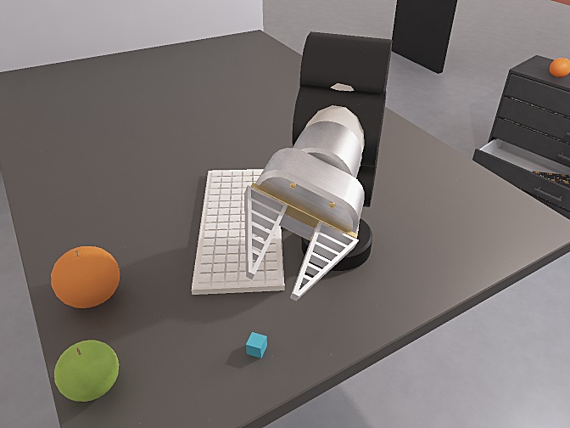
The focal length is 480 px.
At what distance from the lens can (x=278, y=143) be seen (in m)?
1.013

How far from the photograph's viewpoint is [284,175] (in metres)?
0.370

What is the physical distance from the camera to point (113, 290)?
0.654 m

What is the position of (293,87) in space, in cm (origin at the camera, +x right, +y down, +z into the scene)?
(2.4, -33.0, 123.8)

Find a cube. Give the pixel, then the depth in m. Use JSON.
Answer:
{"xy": [256, 345], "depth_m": 0.589}

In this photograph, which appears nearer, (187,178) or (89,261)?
(89,261)

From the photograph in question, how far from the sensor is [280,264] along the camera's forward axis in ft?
2.321

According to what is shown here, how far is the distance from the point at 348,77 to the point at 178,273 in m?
0.387

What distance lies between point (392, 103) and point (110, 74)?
6.153 ft

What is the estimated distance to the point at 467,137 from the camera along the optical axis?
247.2 centimetres

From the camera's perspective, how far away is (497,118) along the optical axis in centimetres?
202.9

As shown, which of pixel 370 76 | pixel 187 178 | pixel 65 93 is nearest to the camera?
pixel 370 76

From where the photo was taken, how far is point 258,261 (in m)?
0.319

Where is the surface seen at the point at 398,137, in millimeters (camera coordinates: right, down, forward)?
(249, -169, 1034)

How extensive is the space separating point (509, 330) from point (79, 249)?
52.92 inches

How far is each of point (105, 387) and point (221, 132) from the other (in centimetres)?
63.1

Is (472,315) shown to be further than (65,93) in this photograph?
Yes

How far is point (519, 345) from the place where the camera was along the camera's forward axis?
1.448 metres

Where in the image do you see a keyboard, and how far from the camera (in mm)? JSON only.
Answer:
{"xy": [228, 240], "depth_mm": 745}
